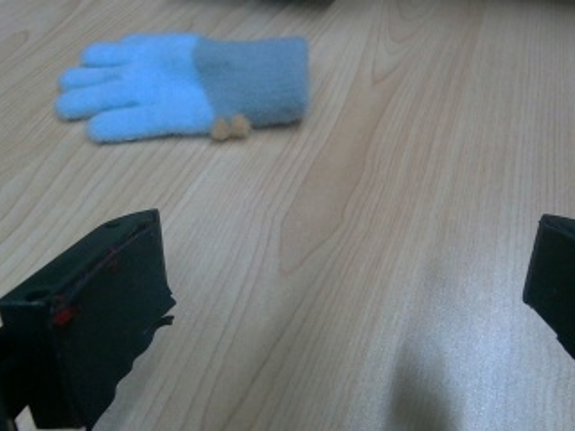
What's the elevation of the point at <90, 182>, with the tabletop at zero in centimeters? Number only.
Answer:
0.0
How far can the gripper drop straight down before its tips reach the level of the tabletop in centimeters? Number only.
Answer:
3.5
